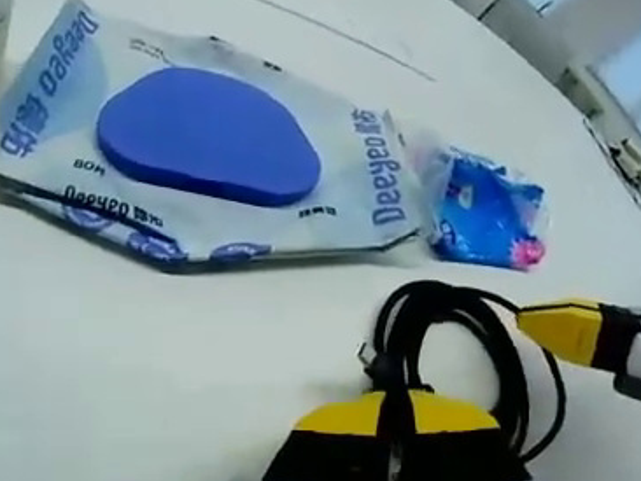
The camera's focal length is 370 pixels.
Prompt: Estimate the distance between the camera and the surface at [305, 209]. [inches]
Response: 6.7 in

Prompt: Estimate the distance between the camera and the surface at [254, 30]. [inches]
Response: 9.4 in

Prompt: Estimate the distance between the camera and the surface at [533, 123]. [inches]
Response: 20.3 in

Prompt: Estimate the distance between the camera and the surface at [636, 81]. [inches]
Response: 62.5 in

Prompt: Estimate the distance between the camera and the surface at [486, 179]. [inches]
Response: 9.6 in

